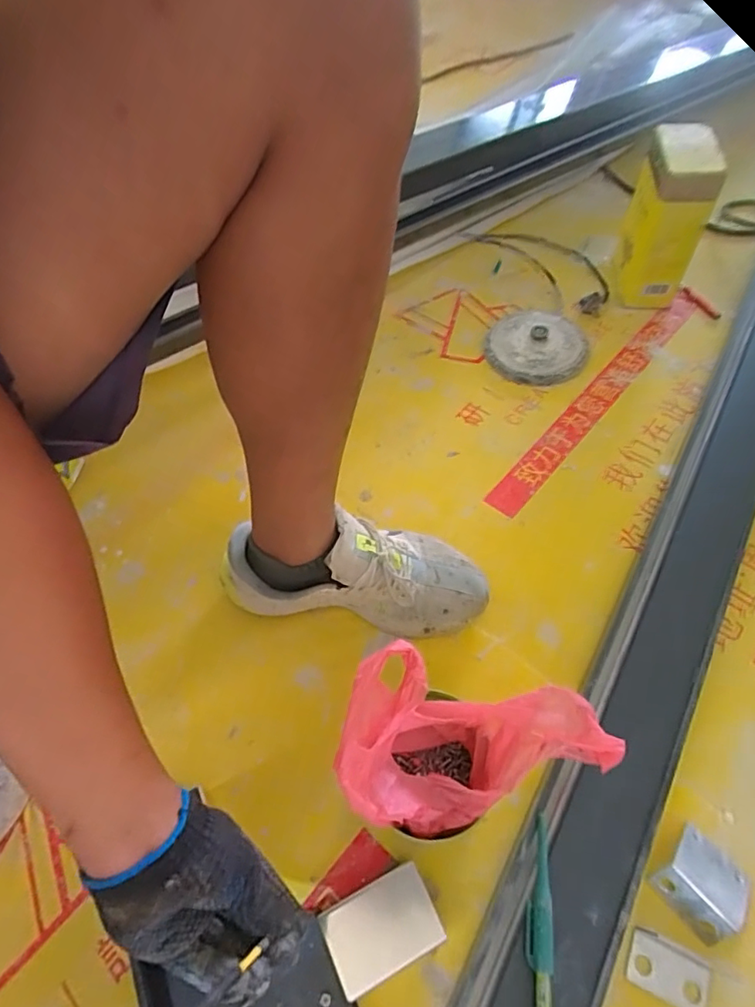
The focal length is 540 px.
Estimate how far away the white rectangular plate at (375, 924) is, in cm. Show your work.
Edge pixels: (332, 961), (430, 898)
Actual span ≈ 9.9 cm
Span in the image = √((430 − 332)² + (961 − 898)²) = 117 px
Distance from the camera = focal length × actual span ÷ span in the image = 540 × 9.9 ÷ 117 = 45.7 cm
